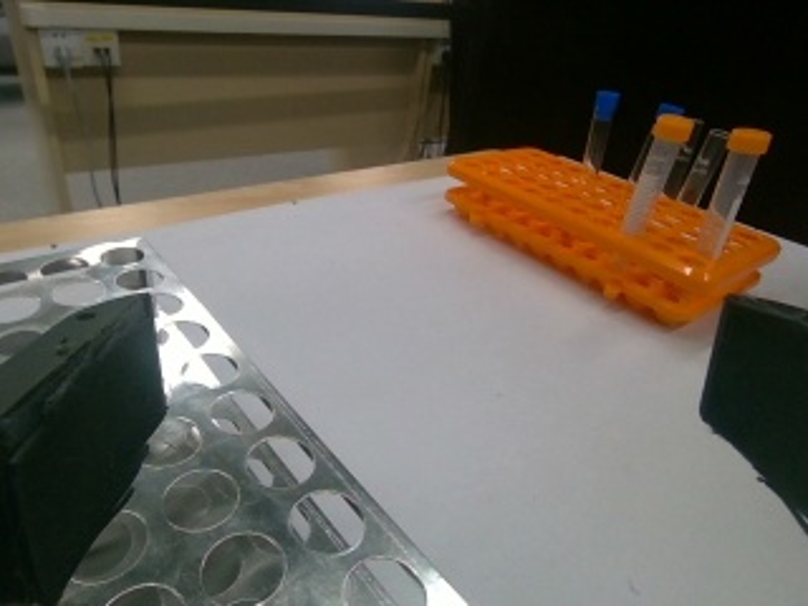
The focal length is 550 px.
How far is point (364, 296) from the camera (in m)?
0.376
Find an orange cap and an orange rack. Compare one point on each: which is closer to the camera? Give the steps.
Orange cap: pixel (746, 142), depth ≈ 33.0 cm
Orange rack: pixel (536, 198), depth ≈ 43.4 cm
Depths: 33.0 < 43.4
Closer to the camera: orange cap
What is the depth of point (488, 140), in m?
1.570
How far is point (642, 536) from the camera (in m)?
0.232
